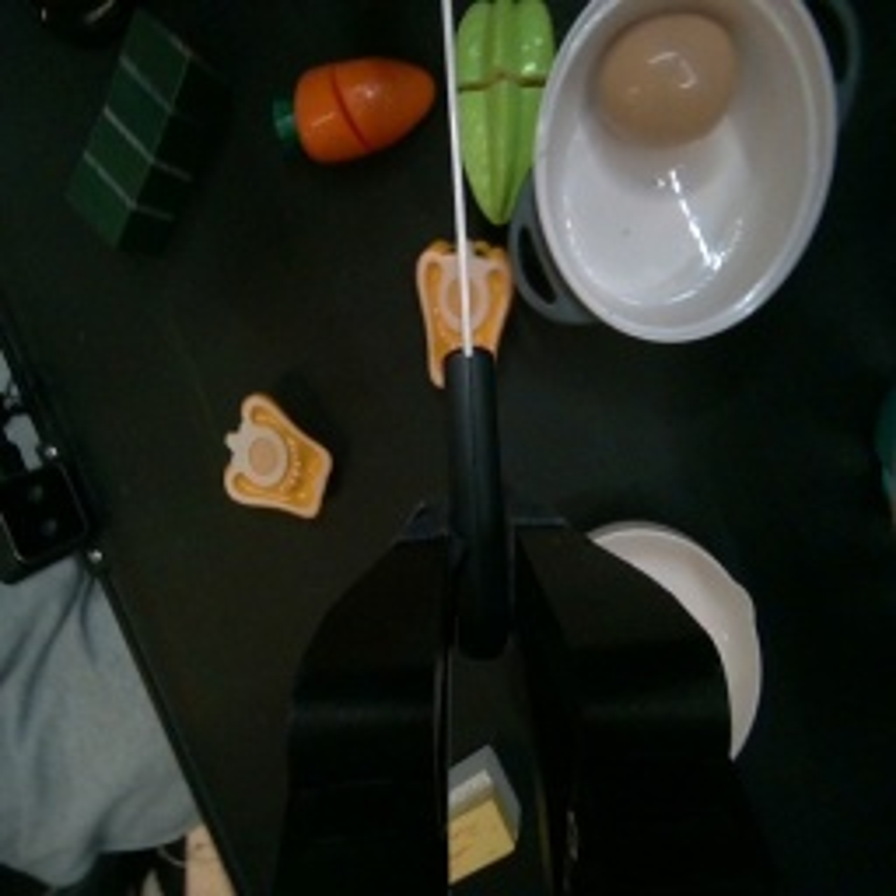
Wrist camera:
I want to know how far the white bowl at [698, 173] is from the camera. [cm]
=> 27.1 cm
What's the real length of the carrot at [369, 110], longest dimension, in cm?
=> 7.0 cm
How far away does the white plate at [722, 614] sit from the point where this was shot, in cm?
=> 26.7 cm
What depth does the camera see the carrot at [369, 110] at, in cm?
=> 27.1 cm
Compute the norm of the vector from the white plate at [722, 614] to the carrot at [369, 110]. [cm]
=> 25.4 cm
